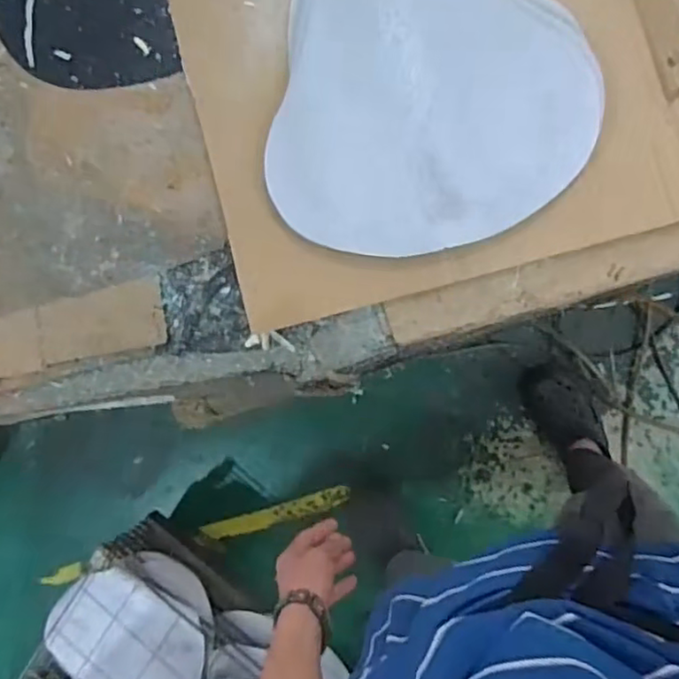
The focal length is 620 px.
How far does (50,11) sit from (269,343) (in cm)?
48.7

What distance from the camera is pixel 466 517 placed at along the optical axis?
138.8 cm

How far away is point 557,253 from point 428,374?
764 mm

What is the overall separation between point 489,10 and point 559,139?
0.149 meters

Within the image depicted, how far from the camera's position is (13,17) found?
73.4cm

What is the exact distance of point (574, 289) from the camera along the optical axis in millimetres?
653

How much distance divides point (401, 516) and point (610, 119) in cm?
102.0

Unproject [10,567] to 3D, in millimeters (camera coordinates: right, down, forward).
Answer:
(-836, 566, 1662)

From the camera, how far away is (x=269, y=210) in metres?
0.700

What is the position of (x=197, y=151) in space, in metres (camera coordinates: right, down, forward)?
(-0.168, -0.226, 0.722)

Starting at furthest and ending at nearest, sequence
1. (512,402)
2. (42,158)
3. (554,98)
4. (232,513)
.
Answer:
(232,513)
(512,402)
(42,158)
(554,98)

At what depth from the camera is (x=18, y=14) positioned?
732 millimetres

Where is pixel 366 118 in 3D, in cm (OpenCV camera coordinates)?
(2.9, -23.5, 63.5)

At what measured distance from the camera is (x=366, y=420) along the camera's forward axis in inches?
56.83

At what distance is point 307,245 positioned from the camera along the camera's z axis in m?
0.687

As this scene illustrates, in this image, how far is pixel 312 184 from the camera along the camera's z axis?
2.127 ft

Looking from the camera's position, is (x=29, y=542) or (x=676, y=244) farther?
(x=29, y=542)

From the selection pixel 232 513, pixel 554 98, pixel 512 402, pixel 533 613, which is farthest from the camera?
pixel 232 513

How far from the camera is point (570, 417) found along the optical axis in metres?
1.311

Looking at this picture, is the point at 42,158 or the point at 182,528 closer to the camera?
the point at 42,158

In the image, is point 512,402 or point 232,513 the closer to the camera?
point 512,402

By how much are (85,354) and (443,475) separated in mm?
875

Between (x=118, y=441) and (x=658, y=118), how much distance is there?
4.432ft
